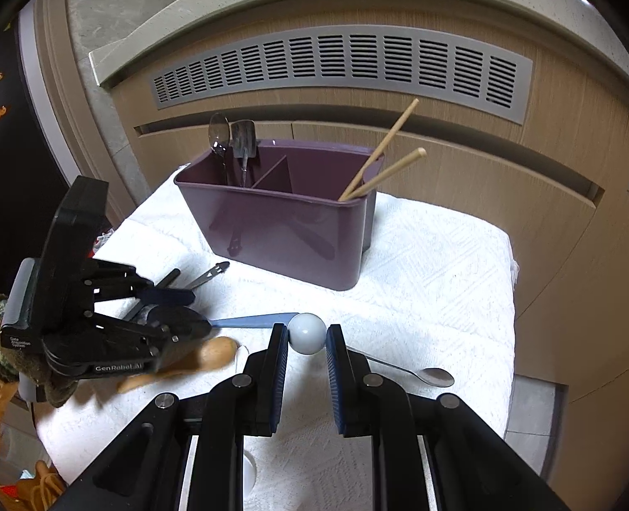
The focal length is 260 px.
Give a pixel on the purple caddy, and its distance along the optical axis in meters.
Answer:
(284,228), 0.196 meters

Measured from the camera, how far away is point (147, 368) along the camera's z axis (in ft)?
0.407

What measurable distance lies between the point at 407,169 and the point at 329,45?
0.177 meters

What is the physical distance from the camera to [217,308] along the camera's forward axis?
23.4 cm

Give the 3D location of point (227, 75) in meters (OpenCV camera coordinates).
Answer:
(-0.121, -0.257, 0.284)

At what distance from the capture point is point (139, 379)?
0.177m

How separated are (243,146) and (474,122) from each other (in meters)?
0.247

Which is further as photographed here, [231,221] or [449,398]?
[231,221]

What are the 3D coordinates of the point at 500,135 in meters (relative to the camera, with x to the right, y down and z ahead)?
(0.201, -0.131, 0.200)

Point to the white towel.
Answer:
(433, 273)

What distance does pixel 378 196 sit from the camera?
12.80 inches

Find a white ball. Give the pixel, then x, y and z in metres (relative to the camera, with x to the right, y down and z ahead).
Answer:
[306, 332], at (-0.003, 0.035, 0.113)

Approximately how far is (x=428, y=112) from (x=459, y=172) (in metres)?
0.080

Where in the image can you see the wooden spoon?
(188,363)

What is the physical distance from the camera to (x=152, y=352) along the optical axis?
0.132 m

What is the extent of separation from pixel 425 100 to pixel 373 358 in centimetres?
25.9

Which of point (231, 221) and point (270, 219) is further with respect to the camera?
point (231, 221)

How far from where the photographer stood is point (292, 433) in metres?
0.153

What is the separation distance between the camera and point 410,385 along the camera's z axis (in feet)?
0.552

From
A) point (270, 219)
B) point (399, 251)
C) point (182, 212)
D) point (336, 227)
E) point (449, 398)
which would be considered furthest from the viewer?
point (182, 212)

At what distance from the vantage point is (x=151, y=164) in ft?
1.697
